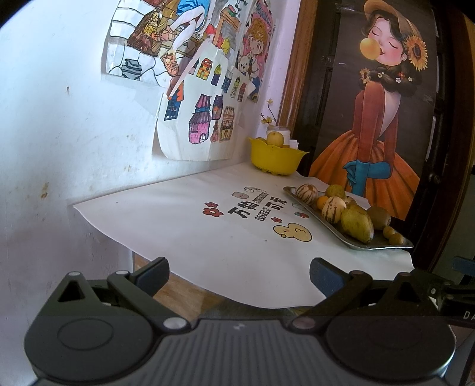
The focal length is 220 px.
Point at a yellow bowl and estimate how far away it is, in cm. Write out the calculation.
Pixel: (271, 158)
Edge pixels: (250, 152), (298, 165)
Apparent size = √((298 − 250)² + (165 − 152)²) = 50 px
Actual size ≈ 16.6 cm
Distance from the camera = focal length × actual size / apparent size = 220 × 16.6 / 50 = 73.0 cm
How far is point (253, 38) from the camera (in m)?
0.53
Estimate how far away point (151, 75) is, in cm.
28.4
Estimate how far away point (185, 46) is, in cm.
31.7
